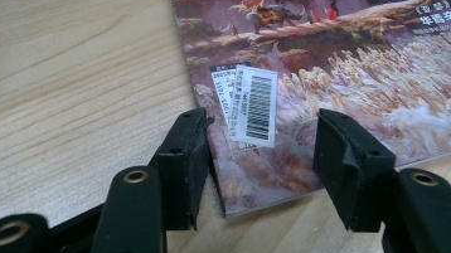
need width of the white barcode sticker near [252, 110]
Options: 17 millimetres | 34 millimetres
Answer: 17 millimetres
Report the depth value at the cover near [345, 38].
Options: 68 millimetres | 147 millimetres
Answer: 147 millimetres
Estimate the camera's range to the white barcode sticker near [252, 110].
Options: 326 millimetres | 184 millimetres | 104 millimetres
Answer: 104 millimetres
